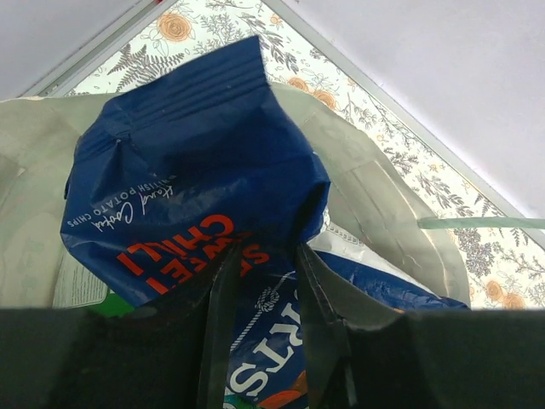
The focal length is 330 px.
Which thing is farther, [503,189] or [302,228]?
[503,189]

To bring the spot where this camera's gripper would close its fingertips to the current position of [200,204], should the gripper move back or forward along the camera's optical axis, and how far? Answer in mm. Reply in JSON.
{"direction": "back", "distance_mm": 30}

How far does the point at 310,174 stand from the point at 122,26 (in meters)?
0.421

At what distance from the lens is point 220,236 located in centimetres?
12.8

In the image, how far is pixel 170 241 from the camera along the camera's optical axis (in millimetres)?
128

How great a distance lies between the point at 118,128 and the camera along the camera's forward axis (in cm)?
11.9

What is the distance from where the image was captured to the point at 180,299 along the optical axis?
8.4cm

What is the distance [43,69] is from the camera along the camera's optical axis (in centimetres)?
36.7

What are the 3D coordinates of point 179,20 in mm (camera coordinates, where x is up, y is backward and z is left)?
(243, -421, 123)

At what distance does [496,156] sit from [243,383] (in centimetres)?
50.0

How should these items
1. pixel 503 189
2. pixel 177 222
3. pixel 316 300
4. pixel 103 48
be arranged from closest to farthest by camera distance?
1. pixel 316 300
2. pixel 177 222
3. pixel 103 48
4. pixel 503 189

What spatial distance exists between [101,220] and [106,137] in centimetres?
3.2

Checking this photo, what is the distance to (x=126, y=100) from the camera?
0.121 metres

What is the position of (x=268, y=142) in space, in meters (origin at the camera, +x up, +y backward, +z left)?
(0.022, -0.111, 0.002)

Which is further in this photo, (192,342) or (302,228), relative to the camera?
(302,228)

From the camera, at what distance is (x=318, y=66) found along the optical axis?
0.467m

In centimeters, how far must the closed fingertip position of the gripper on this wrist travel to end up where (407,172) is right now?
38.5

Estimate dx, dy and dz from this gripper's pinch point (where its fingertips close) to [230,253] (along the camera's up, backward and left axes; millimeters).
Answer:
(2, 26, 13)

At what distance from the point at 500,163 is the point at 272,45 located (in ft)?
1.220

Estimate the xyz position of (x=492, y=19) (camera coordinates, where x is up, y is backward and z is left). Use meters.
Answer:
(0.201, -0.345, -0.230)

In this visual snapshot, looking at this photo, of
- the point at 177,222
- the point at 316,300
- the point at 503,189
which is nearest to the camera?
the point at 316,300

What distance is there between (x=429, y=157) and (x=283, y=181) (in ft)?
1.451

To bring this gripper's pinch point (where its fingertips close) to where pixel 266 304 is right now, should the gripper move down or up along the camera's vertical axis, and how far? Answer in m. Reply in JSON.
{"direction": "down", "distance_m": 0.021}

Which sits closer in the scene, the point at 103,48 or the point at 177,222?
the point at 177,222

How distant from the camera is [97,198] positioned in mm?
124

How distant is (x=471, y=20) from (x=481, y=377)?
0.441 meters

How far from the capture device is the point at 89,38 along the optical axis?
0.400 meters
